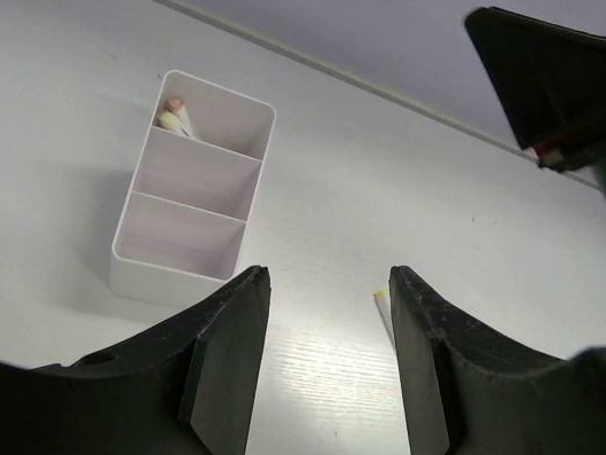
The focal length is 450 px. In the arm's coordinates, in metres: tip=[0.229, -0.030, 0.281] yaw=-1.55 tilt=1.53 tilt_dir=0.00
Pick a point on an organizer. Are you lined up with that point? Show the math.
Organizer: at (178, 174)
Going straight down, the gripper lands at: (185, 432)
Gap right in the picture ≈ -0.057 m
Gap up in the picture ≈ 0.191 m
Picture right, in the arm's axes = (cos(yaw), sin(yaw)) = (cos(-1.55), sin(-1.55)) = (0.021, -1.000)
Picture up, in the arm's axes = (-sin(yaw), cos(yaw)) = (1.000, 0.021)
Move = gap right × picture right + gap up × picture up = -0.057 × (0.021, -1.000) + 0.191 × (1.000, 0.021) = (0.190, 0.061) m
Target = tip + move = (0.229, -0.030) + (0.190, 0.061) = (0.419, 0.031) m
Length of the move = √(0.190² + 0.061²) = 0.200 m
Lined up (within 0.02 m)? 0.200 ≥ 0.02, so no
